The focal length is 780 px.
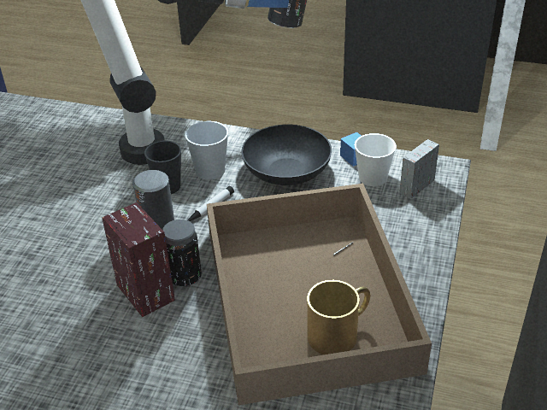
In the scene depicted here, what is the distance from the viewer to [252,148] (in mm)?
1649

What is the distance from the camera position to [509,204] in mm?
2769

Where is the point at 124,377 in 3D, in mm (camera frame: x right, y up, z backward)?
(-236, -274, -1231)

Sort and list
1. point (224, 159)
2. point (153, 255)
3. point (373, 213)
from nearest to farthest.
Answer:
point (153, 255) < point (373, 213) < point (224, 159)

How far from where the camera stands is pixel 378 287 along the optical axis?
1364 mm

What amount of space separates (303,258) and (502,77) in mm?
1684

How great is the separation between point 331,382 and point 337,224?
0.39 meters

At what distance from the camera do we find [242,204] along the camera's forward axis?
1444 mm

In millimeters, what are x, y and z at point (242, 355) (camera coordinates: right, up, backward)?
(-50, -244, -1255)

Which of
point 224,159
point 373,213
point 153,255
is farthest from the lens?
point 224,159

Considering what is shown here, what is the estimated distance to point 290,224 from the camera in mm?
1495

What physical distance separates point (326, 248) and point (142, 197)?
1.157ft

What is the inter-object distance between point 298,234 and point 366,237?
0.13 metres

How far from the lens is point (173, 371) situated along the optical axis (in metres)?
1.24

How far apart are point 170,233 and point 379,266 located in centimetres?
37.7

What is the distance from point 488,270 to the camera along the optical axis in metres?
2.52

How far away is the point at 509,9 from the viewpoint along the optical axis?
264.6 cm

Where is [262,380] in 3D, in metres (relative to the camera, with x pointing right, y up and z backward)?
(-0.016, -0.262, -1.157)

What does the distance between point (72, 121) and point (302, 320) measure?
0.81 meters

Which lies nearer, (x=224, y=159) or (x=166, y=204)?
(x=166, y=204)

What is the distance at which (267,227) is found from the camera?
1.49m

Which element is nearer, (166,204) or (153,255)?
(153,255)
